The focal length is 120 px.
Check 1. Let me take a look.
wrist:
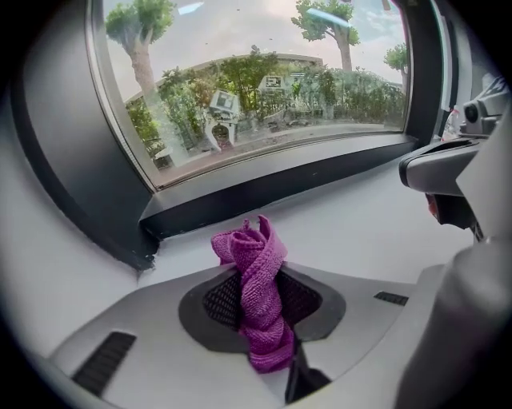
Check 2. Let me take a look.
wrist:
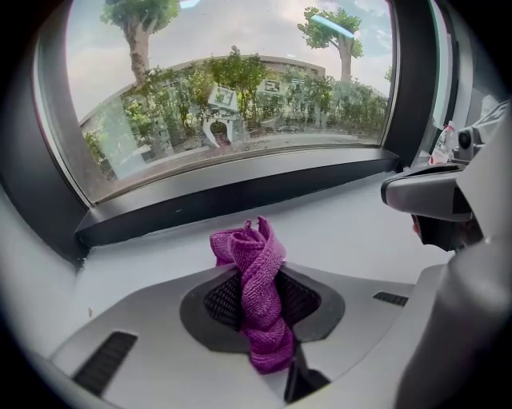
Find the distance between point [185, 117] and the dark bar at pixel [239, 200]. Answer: 0.161 m
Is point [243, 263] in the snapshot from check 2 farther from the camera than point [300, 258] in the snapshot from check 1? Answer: no
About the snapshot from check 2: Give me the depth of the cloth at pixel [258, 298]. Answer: 0.073 m
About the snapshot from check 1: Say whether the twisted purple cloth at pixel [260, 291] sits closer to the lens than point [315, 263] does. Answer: yes
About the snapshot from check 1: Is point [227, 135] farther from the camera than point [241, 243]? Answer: yes
